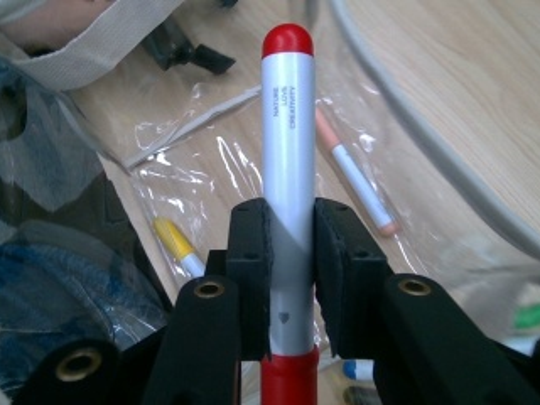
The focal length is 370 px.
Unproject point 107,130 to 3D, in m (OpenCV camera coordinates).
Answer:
(-0.164, -0.072, 0.363)

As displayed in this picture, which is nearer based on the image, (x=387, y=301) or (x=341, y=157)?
(x=387, y=301)

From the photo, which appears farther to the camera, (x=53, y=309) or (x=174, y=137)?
(x=174, y=137)

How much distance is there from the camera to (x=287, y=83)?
0.100 metres

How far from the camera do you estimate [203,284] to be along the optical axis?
0.239ft

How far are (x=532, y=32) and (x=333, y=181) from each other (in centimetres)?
24.2

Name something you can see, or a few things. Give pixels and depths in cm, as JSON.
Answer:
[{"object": "red-capped marker", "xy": [286, 169], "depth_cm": 10.2}]

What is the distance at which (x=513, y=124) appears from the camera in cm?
33.4

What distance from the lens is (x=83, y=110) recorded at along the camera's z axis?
0.373 metres

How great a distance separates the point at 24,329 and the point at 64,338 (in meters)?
0.031

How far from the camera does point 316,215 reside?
106mm

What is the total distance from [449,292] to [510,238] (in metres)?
0.069

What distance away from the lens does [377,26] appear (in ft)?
1.220

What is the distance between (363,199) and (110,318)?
0.824 ft

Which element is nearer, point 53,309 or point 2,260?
point 53,309

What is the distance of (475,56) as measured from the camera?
0.354 m

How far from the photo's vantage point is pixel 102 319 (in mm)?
328

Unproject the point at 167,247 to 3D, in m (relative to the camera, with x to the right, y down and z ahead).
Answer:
(-0.090, 0.039, 0.321)
